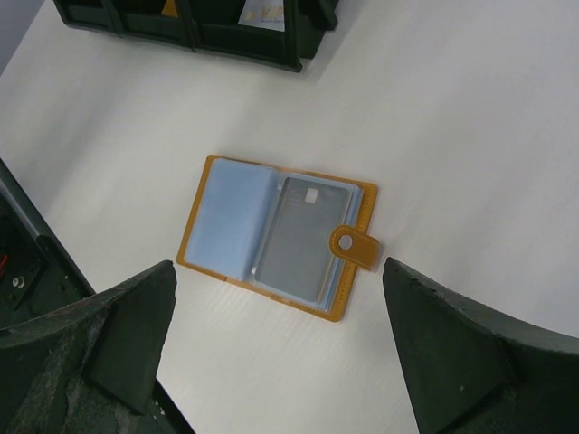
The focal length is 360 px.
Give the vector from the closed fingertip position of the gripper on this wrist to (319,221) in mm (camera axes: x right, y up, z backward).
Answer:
(26, 19, -114)

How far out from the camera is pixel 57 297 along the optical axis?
0.389m

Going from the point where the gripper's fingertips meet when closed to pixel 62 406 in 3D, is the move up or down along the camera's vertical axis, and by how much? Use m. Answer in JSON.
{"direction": "down", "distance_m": 0.018}

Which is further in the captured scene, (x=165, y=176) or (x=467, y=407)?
(x=165, y=176)

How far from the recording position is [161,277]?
129 millimetres

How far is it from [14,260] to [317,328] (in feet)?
1.266

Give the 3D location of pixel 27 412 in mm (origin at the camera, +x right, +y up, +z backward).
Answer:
(-47, -35, -63)

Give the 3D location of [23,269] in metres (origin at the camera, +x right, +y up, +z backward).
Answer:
(-0.311, -0.058, -0.409)

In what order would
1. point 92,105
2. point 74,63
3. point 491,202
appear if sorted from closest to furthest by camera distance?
point 491,202
point 92,105
point 74,63

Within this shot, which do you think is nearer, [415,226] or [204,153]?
[415,226]

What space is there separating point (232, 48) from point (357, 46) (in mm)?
108

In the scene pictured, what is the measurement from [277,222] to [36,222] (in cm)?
34.4

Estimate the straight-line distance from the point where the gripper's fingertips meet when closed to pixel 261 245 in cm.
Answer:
13.3

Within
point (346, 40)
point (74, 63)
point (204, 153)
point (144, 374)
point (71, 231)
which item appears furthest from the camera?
point (74, 63)

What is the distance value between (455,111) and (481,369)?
0.710 ft

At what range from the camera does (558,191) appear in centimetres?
21.2

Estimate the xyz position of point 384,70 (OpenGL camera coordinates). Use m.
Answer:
(0.074, 0.117, -0.277)

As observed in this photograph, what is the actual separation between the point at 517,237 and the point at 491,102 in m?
0.093

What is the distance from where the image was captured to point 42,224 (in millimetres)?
433

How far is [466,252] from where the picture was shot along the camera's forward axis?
227 millimetres

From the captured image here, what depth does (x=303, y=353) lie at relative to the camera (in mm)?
259

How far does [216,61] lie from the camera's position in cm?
35.8

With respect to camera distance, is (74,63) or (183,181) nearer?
(183,181)

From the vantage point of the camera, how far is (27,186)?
46.1 cm

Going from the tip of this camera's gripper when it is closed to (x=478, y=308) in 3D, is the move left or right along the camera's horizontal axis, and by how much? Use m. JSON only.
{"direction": "right", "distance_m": 0.055}

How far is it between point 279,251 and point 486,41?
213 mm

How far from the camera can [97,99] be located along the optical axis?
1.423 feet
